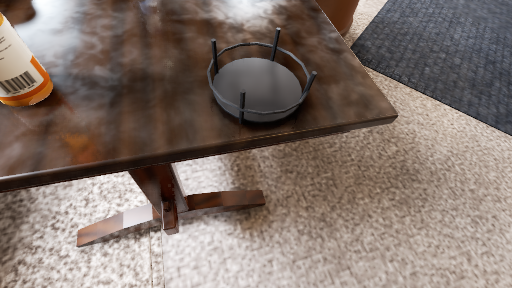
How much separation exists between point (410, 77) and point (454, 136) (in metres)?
0.33

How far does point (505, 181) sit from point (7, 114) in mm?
1317

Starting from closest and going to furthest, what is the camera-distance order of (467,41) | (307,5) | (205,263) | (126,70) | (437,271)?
1. (126,70)
2. (307,5)
3. (205,263)
4. (437,271)
5. (467,41)

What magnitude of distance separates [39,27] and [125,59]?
0.15m

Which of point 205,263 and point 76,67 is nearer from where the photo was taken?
point 76,67

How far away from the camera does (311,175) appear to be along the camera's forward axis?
0.80m

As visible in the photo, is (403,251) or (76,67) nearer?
(76,67)

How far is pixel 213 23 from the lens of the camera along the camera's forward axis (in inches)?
16.14

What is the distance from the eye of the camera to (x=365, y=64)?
1.15 metres

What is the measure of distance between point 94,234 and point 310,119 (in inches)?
23.61

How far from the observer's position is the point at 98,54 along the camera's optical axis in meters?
0.34

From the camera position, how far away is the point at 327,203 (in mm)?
747

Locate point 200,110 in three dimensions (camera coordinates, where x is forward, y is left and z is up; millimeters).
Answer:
(304, 69, 42)

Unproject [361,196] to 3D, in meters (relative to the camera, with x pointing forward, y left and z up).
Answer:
(0.773, -0.335, -0.166)

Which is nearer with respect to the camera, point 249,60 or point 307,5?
point 249,60

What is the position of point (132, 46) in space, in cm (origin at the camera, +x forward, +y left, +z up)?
(35.6, 18.1, 14.3)

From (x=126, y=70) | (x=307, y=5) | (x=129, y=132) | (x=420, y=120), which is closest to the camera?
(x=129, y=132)

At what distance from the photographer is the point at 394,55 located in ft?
3.97

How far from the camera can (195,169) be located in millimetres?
762

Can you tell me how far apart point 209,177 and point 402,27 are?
1375 millimetres

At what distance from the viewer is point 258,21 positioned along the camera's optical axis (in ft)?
1.40

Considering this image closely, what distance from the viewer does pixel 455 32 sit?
4.603 feet

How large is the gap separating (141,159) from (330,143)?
0.73 meters
